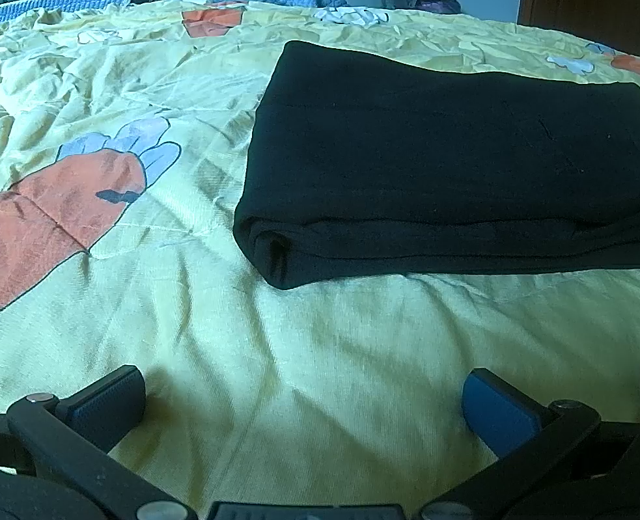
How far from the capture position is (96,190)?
0.742ft

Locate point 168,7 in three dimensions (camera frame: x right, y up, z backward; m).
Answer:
(-0.227, 0.382, -0.644)

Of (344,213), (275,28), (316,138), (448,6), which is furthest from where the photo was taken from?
(448,6)

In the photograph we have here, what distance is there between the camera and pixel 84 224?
205 millimetres

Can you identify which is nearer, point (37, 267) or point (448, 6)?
point (37, 267)

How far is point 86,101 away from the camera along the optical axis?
323 millimetres

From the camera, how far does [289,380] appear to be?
14.3cm

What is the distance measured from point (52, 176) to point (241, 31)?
33.0 centimetres

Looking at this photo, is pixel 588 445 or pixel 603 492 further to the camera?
pixel 588 445

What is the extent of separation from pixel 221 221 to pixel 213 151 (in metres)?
0.063

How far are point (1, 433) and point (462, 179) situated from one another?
0.601 feet

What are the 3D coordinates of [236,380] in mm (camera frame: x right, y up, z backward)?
(-25, -36, -142)

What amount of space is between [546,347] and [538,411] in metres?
0.060

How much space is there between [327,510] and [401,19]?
0.636m

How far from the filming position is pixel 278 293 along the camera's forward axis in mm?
171

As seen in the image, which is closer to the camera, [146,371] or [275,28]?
[146,371]

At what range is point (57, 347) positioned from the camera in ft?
0.487

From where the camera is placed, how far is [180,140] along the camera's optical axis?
0.260 m

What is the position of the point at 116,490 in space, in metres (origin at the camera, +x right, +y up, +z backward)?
(-0.031, -0.036, -0.065)

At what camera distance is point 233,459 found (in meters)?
0.123

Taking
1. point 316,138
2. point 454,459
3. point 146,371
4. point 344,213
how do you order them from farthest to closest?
1. point 316,138
2. point 344,213
3. point 146,371
4. point 454,459

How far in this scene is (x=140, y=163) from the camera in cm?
24.5

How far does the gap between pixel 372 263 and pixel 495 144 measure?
0.340ft
